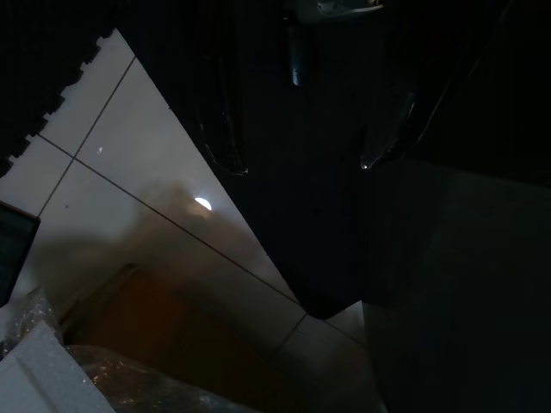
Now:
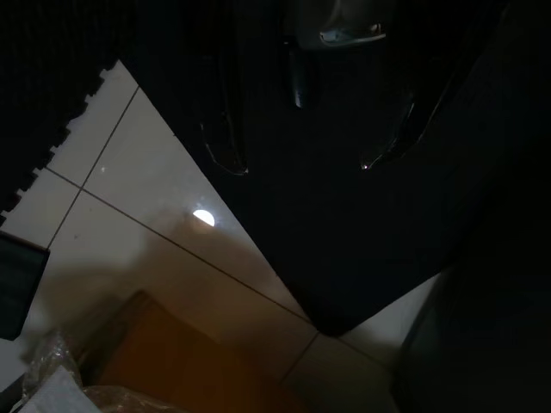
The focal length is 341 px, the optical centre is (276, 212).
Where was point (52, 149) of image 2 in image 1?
[45, 116]
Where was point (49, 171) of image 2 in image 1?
[42, 138]
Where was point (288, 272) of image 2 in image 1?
[279, 252]
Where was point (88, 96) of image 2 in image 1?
[83, 64]
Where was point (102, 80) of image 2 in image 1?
[99, 48]
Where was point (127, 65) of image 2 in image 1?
[124, 34]
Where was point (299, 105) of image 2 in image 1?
[296, 83]
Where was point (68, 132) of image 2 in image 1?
[62, 99]
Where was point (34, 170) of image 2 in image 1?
[27, 137]
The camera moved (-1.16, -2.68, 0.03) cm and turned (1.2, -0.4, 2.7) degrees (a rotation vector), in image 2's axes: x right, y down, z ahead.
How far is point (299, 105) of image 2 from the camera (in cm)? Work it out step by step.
In image 1: (296, 83)
Lens distortion: small
Corrected for the turn = (296, 83) rotated by (-1.2, 0.4, -2.7) degrees = (292, 90)
Shift in y = 90 - 105 = -15 px
Pixels from centre = 90 - 212 = -122 px
Depth = (focal length * move down - pixels from centre * move ahead) / shift = (341 * (-2.68) - (-122) * 0.03) / (-15) = (-913.88 - (-3.66)) / (-15) = -910.22 / (-15) = 60.7 cm
